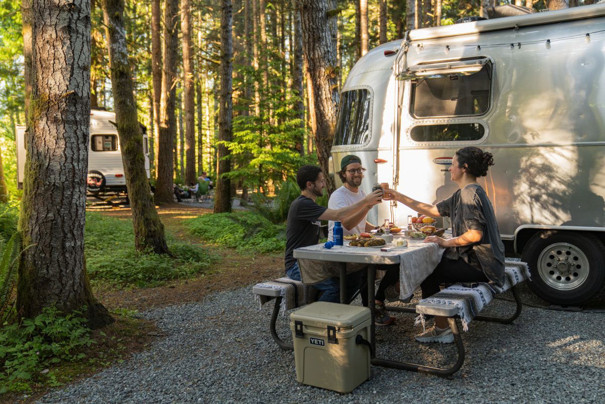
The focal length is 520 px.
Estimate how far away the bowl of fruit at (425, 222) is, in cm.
540.8
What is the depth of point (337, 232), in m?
4.57
